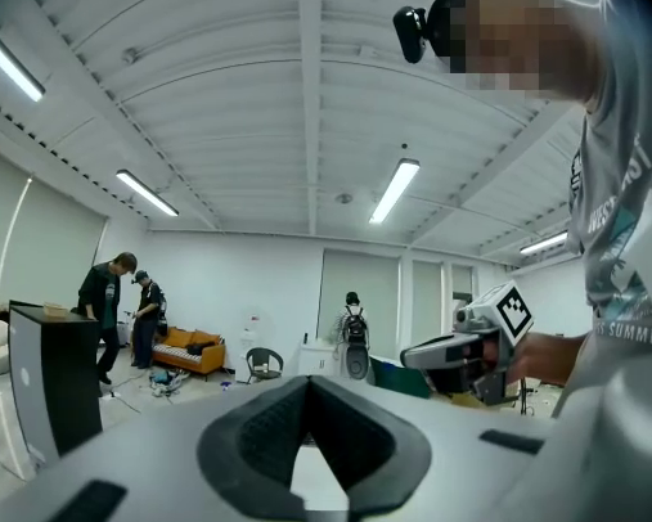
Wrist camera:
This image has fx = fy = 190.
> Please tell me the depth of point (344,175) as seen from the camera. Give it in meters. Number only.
2.240
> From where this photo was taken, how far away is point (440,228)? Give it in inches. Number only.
127.3
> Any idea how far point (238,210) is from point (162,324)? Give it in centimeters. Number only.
232.1
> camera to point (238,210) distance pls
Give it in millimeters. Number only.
3092
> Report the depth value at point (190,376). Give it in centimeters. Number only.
226.2
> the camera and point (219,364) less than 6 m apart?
Yes.
